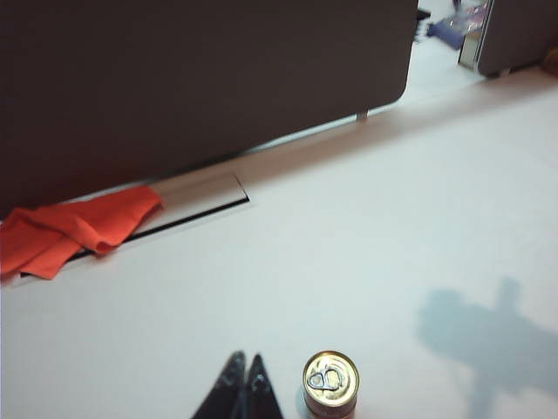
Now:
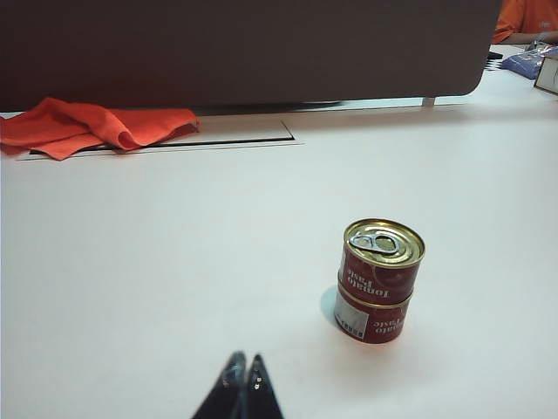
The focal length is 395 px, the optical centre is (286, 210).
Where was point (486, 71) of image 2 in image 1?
[414, 46]
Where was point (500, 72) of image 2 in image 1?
[428, 42]
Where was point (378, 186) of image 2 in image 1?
[327, 250]
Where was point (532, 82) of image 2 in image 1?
[456, 56]
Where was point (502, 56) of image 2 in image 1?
[430, 15]
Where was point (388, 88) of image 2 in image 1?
[324, 118]
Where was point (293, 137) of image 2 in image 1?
[247, 197]
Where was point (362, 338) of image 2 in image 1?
out of view
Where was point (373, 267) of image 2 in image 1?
[325, 407]
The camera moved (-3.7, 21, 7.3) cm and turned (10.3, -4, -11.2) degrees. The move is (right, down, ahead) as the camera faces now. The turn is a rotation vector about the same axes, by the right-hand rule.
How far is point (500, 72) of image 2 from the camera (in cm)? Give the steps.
Same point in image 1: (428, 42)
Lens distortion: small
Without the rotation = (428, 42) rotated by (-10.3, 4, 11.2) degrees = (474, 149)
Parallax in y = 149 - 72 = 77 px
Pixels from centre = 149 - 210 = -61 px
Depth = (focal length * move down - pixels from centre * move ahead) / parallax = (395 * 21 - (-61) * 7.3) / 77 = (8295 - (-445.3)) / 77 = 8740.3 / 77 = 113.5 cm
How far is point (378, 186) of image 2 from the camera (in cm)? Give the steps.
Same point in image 1: (327, 250)
Lens distortion: small
Without the rotation = (327, 250) rotated by (-10.3, 4, 11.2) degrees = (341, 335)
Parallax in y = 335 - 186 = 149 px
Pixels from centre = 335 - 210 = 125 px
Depth = (focal length * move down - pixels from centre * move ahead) / parallax = (395 * 21 - 125 * 7.3) / 149 = (8295 - 912.5) / 149 = 7382.5 / 149 = 49.5 cm
